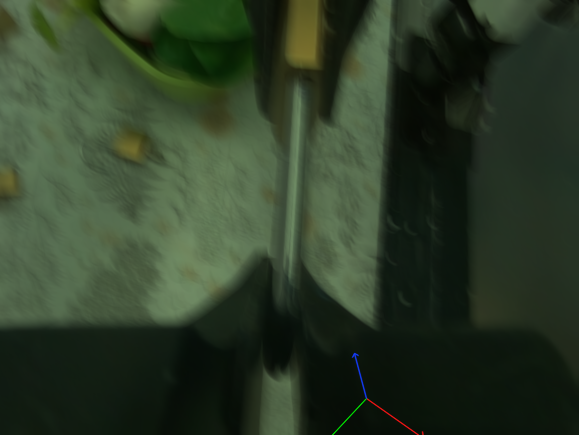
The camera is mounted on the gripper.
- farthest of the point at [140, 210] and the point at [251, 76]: point at [251, 76]
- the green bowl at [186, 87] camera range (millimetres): 390
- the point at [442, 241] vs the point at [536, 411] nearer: point at [536, 411]
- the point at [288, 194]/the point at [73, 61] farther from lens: point at [73, 61]
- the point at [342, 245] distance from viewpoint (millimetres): 445
